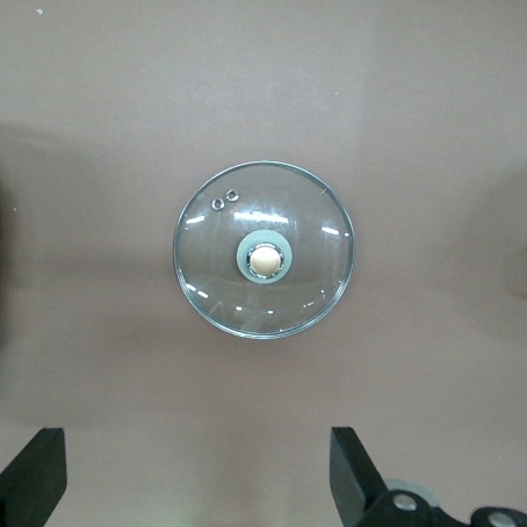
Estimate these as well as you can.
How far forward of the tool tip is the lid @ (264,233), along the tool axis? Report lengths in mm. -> 416 millimetres ahead.
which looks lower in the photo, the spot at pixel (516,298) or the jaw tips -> The jaw tips are lower in the photo.
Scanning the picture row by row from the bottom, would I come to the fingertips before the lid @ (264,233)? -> Yes.
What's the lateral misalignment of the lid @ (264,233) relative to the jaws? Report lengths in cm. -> It comes to 5.6 centimetres right.
